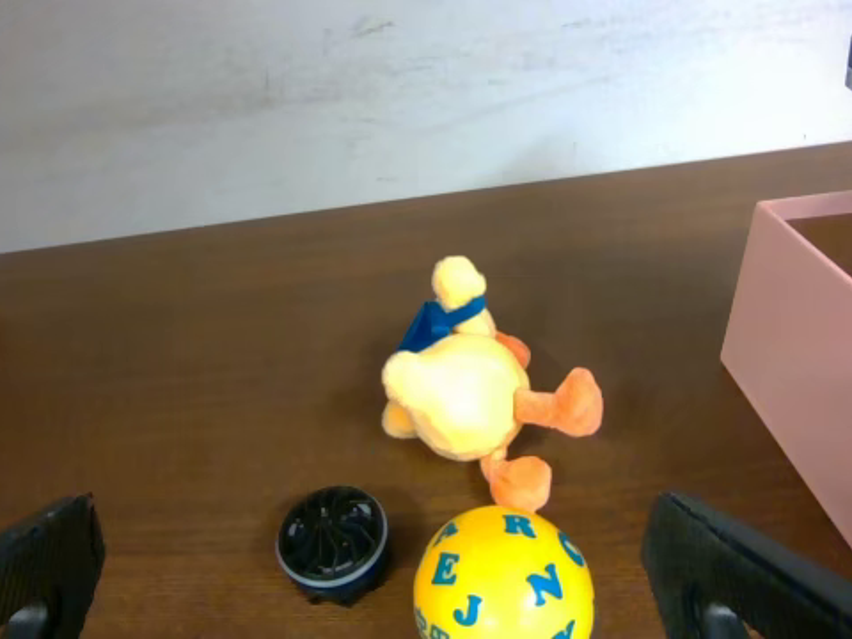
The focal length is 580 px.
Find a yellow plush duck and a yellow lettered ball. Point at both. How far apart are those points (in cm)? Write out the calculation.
Yellow plush duck: pixel (464, 402), depth ≈ 28.5 cm
Yellow lettered ball: pixel (503, 579), depth ≈ 20.6 cm
Offset in the image plane ≈ 5.3 cm
Depth offset = 28.5 - 20.6 = 7.9 cm
Distance = √(offset in the image plane² + depth offset²) = √(5.3² + 7.9²) = 9.5 cm
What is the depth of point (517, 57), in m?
0.537
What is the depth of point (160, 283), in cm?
55.1
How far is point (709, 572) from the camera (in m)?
0.078
